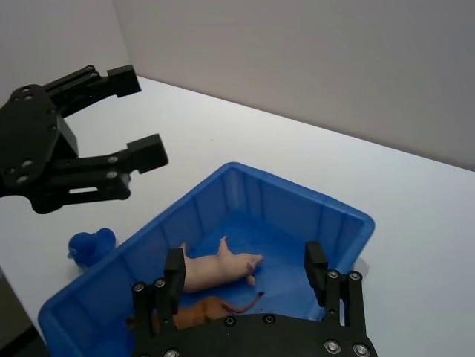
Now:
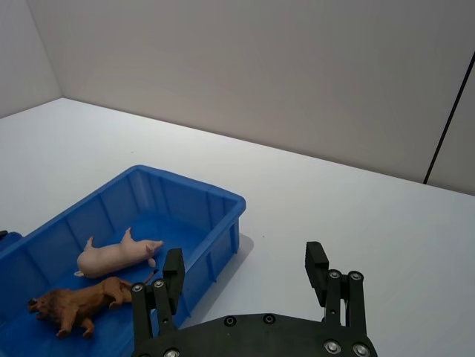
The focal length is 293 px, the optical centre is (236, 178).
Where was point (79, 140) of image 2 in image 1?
[155, 122]
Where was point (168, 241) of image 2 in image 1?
[268, 255]
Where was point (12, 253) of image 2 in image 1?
[110, 262]
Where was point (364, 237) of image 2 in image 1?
out of view
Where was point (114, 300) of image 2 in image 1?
hidden
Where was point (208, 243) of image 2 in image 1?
hidden
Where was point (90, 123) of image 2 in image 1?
[164, 104]
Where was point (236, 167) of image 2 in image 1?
[333, 166]
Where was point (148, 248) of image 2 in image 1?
[249, 265]
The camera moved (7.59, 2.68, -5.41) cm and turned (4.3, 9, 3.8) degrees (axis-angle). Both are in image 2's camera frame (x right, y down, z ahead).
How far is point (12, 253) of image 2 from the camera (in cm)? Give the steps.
Match in image 1: (110, 262)
Lens distortion: small
Corrected for the turn = (110, 262) rotated by (-4.3, -9, -3.8) degrees = (54, 306)
Shift in y = 306 - 253 = 53 px
Pixels from centre = 306 - 178 = 128 px
Depth = (focal length * move down - pixels from centre * move ahead) / shift = (293 * 2.68 - 128 * (-5.41)) / 53 = (785.24 - (-692.48)) / 53 = 1477.72 / 53 = 27.9 cm
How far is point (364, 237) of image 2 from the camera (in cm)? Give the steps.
Match in image 1: out of view, so can't triangulate
Estimated depth ~ 36.9 cm
